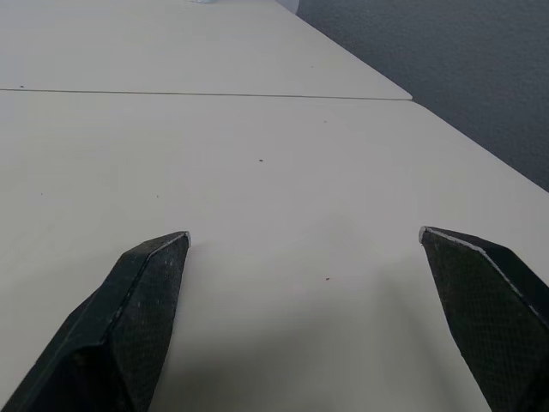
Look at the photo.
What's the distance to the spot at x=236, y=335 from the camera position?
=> 99 mm.
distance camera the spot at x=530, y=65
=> 390 mm.
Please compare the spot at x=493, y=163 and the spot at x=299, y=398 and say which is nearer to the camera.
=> The spot at x=299, y=398.
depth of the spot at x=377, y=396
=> 94 mm.
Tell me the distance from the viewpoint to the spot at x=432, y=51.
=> 470 mm.
